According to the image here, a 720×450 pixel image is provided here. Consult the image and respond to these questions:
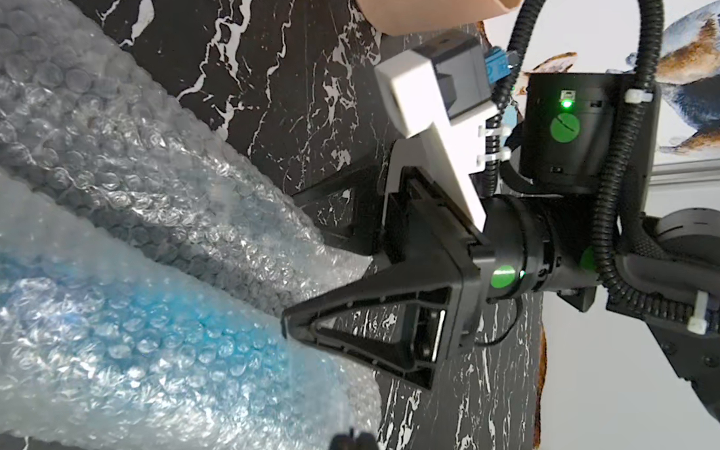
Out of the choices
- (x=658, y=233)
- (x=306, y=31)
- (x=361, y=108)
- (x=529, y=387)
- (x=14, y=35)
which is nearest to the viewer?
(x=14, y=35)

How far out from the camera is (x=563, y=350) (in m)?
0.800

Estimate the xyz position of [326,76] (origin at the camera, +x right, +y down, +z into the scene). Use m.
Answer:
(-0.028, -0.113, 0.353)

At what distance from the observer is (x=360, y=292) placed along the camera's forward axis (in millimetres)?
185

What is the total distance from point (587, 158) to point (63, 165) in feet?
0.843

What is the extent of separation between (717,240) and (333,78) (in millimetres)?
271

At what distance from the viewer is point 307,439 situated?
0.252 m

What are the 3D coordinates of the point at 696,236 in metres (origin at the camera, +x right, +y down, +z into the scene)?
(0.163, 0.005, 0.216)

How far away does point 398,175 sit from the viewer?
0.270 metres

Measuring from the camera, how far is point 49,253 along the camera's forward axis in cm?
17.1

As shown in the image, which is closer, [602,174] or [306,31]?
[602,174]

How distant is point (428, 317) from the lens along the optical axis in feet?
0.628

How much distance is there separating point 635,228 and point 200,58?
25.9cm

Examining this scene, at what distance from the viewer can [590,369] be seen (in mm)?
764

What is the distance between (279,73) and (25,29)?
15.6 cm

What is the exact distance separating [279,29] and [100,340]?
0.229 metres

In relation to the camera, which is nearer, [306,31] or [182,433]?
[182,433]

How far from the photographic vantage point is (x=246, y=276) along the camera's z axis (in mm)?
268

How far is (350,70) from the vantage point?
37.8 centimetres

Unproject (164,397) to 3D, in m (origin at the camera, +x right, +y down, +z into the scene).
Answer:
(-0.085, 0.069, 0.191)

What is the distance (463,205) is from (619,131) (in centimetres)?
9.0

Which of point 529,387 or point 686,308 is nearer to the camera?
point 686,308

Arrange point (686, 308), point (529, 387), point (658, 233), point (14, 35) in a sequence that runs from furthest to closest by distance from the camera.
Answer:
point (529, 387) → point (658, 233) → point (686, 308) → point (14, 35)
